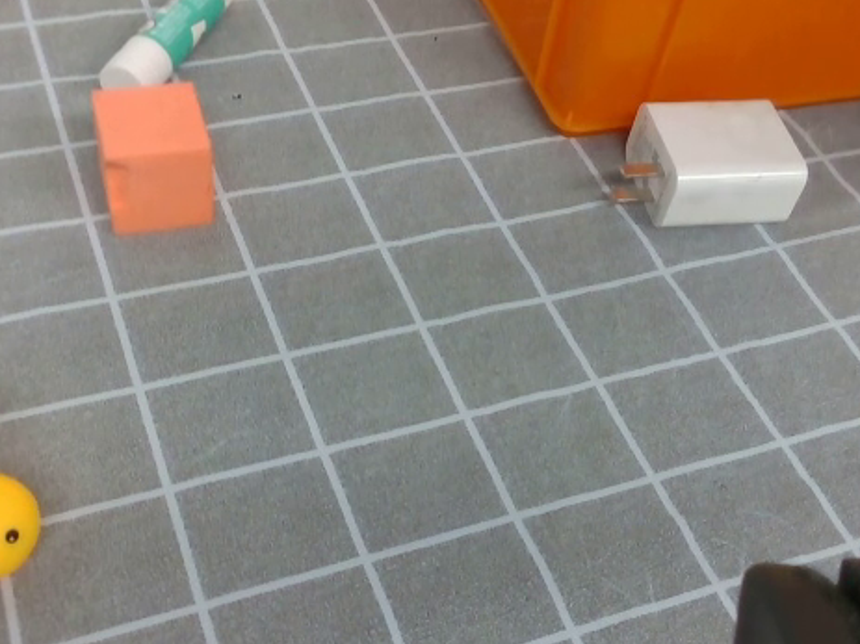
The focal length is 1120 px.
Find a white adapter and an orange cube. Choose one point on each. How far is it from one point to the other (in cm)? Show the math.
White adapter: pixel (704, 162), depth ≈ 42.0 cm
Orange cube: pixel (153, 134), depth ≈ 38.3 cm
Gap in the image plane ≈ 19.8 cm
Depth gap = 42.0 - 38.3 = 3.7 cm
Distance = √(gap in the image plane² + depth gap²) = √(19.8² + 3.7²) = 20.1 cm
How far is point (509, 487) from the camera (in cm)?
35.2
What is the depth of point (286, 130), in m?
0.45
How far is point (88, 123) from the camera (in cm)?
43.7
